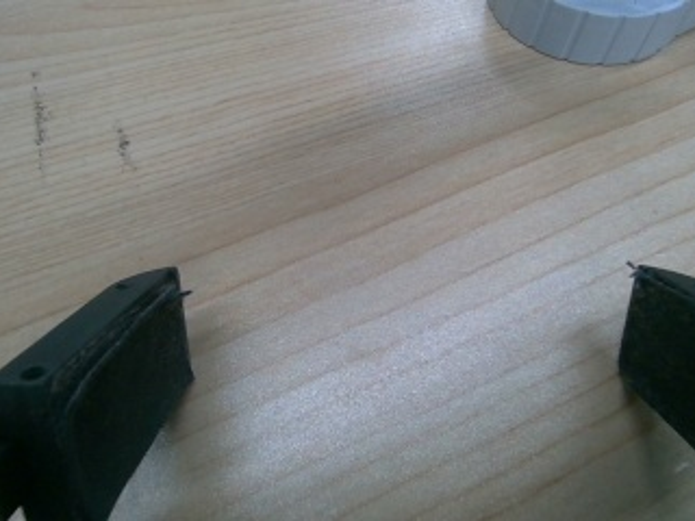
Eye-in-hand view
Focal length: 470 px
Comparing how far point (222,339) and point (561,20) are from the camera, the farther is point (561,20).
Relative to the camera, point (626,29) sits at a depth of five inches.
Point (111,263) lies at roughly four inches from the camera.
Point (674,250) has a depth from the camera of four inches.
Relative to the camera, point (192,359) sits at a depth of four inches.
